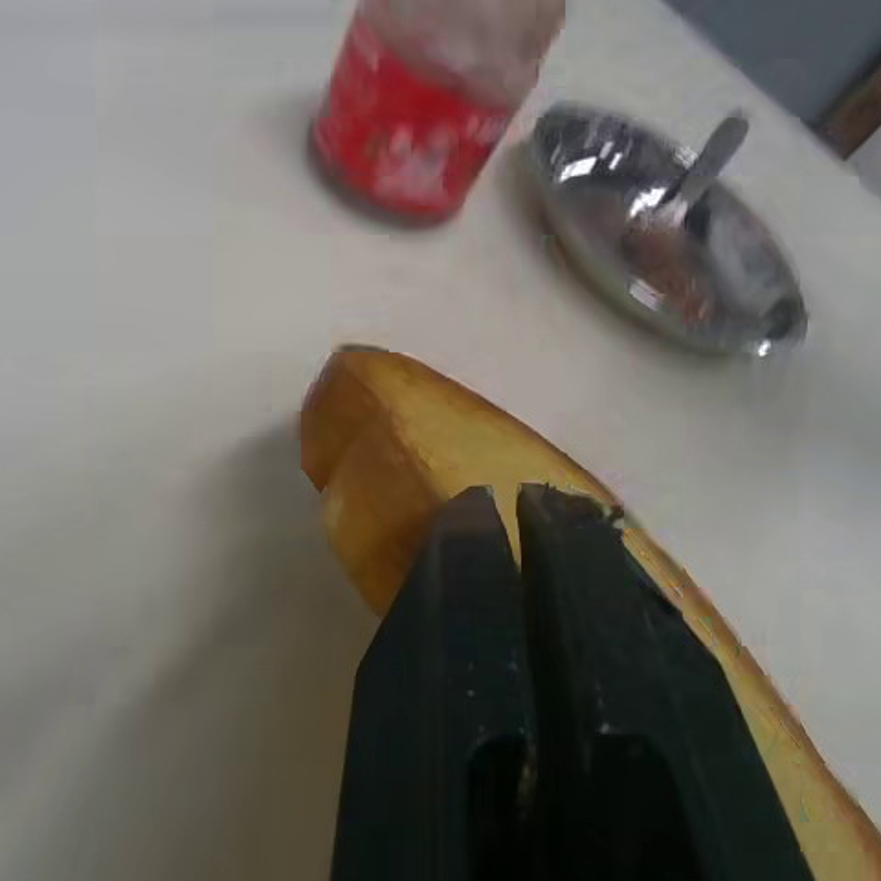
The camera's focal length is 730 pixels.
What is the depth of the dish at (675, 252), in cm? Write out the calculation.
True size ≈ 13.9 cm
Edges: (544, 116), (772, 353)
Apparent size = √((772 − 544)² + (353 − 116)²) = 329 px
Depth = focal length × true size ÷ apparent size = 730 × 13.9 ÷ 329 = 30.8 cm
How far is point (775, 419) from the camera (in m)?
0.313
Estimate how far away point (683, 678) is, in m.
0.063
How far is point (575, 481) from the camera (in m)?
0.126
